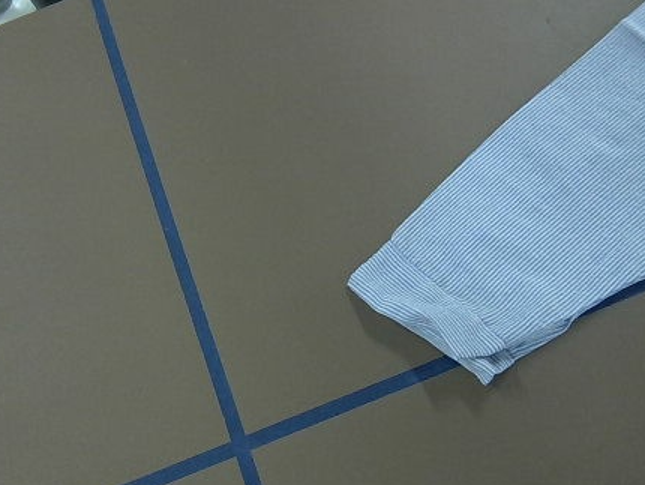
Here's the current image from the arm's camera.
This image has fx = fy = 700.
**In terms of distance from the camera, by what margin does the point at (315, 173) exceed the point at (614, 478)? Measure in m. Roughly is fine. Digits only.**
0.10

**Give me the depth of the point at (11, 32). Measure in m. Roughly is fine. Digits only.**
0.59

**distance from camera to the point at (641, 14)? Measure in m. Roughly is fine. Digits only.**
0.53

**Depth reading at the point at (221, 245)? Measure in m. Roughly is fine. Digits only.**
0.50

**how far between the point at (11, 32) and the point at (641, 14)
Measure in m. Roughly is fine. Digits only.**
0.50

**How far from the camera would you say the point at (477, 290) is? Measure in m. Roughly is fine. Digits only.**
0.46

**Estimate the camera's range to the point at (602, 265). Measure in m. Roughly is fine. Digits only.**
0.46

